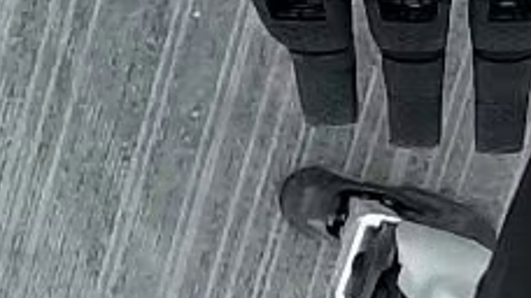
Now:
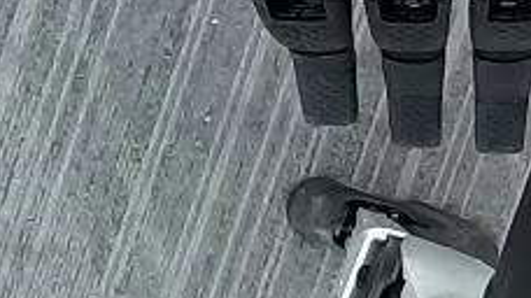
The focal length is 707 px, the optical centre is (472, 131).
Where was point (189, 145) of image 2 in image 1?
[178, 141]
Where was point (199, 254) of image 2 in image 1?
[193, 251]
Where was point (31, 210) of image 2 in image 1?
[22, 214]
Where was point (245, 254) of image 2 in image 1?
[241, 249]
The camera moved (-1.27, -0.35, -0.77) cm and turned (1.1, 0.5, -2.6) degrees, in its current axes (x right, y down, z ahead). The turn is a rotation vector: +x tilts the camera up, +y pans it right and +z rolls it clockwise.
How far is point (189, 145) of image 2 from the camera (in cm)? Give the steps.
Same point in image 1: (178, 141)
Lens distortion: small
With the camera's turn undone = (178, 141) rotated by (-1.1, -0.5, 2.6) degrees = (170, 141)
Shift in x = 170 − 189 = -19 px
Pixels from centre = 170 − 472 = -302 px
Depth = (focal length × move right − pixels from centre × move ahead) / shift = (707 × (-1.27) − (-302) × (-0.77)) / (-19) = (-897.89 − 232.54) / (-19) = -1130.43 / (-19) = 59.5 cm
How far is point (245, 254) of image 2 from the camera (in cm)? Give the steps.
Same point in image 1: (241, 249)
Lens distortion: small
With the camera's turn undone = (241, 249) rotated by (-1.1, -0.5, 2.6) degrees = (228, 253)
Shift in x = 228 − 245 = -17 px
Pixels from centre = 228 − 472 = -244 px
Depth = (focal length × move right − pixels from centre × move ahead) / shift = (707 × (-1.27) − (-244) × (-0.77)) / (-17) = (-897.89 − 187.88) / (-17) = -1085.77 / (-17) = 63.9 cm
